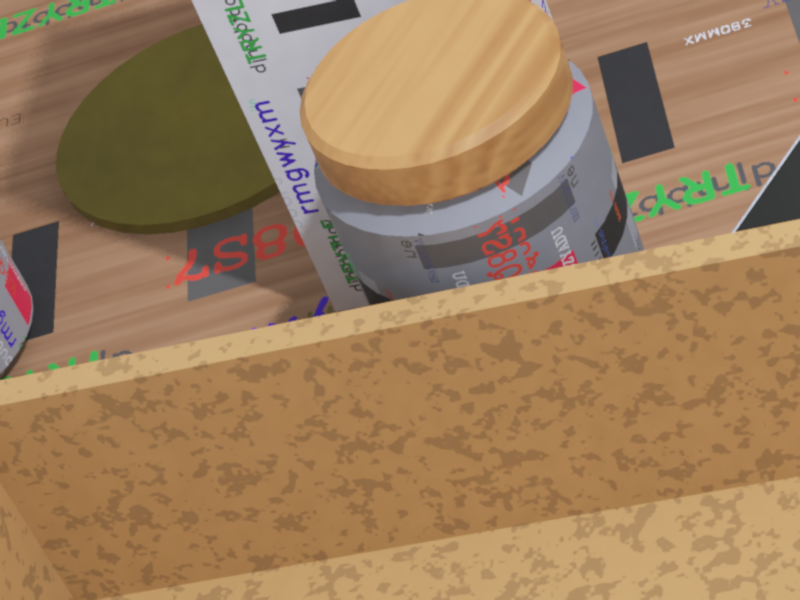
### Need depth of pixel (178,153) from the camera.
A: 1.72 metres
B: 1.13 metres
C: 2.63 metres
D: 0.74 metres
D

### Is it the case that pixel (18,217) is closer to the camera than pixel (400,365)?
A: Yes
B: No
B

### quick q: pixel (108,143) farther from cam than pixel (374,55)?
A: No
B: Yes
B

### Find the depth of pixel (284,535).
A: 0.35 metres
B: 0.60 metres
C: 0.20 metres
B

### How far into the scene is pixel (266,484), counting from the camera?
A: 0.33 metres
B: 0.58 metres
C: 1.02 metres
B

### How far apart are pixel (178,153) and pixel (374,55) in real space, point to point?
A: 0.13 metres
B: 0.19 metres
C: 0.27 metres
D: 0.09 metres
B

